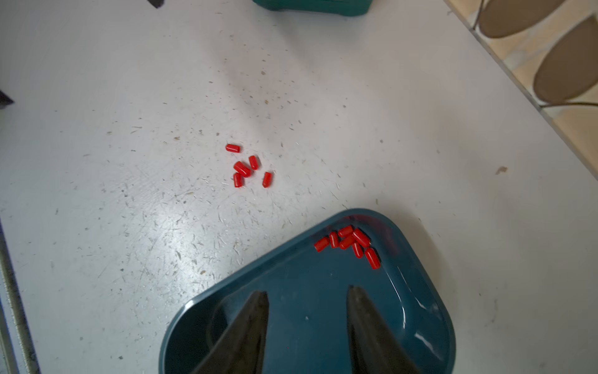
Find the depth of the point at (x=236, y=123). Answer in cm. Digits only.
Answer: 29.6
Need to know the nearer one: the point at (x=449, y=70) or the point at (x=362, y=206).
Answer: point at (x=362, y=206)
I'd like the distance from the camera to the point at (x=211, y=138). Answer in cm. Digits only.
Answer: 29.0
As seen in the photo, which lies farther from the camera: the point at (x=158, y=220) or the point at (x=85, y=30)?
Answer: point at (x=85, y=30)
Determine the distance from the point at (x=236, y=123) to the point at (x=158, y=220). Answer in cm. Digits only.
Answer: 15.5
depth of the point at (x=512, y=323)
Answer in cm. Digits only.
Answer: 25.5
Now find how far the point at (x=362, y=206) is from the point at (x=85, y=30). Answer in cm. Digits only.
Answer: 48.2
